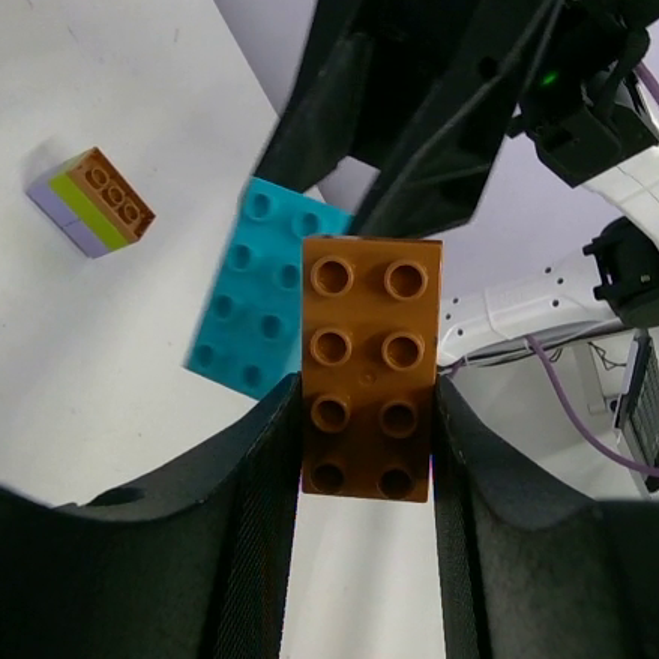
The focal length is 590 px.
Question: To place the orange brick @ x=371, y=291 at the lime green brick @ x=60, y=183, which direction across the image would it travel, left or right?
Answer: left

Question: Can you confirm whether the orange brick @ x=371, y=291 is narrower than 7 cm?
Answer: Yes.

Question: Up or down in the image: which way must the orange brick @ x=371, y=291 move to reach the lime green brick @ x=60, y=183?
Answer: up

